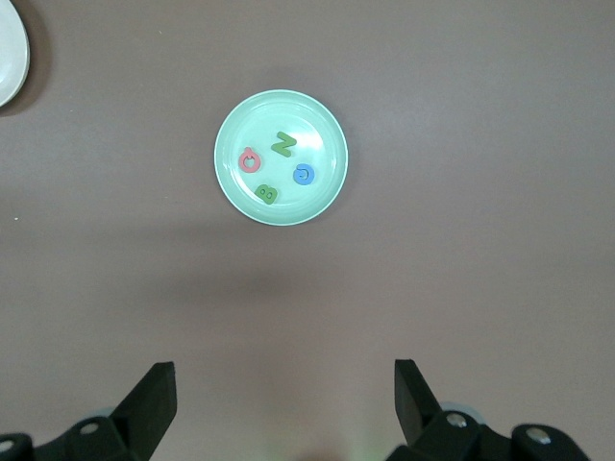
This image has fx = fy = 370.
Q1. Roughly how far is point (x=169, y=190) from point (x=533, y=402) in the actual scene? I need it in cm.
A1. 70.8

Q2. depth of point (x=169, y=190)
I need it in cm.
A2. 58.7

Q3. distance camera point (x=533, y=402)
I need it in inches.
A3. 25.0

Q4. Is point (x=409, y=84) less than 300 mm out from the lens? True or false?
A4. false

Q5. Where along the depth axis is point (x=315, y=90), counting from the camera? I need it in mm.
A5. 556

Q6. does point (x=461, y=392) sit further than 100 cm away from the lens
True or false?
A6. false

